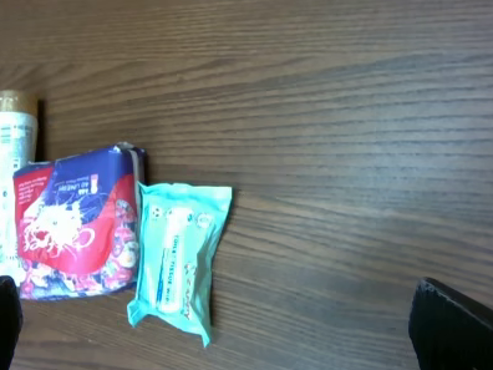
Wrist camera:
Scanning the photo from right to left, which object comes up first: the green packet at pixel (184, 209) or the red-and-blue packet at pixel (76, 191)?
The green packet
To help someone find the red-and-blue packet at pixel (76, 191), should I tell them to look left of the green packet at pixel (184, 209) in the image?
Yes
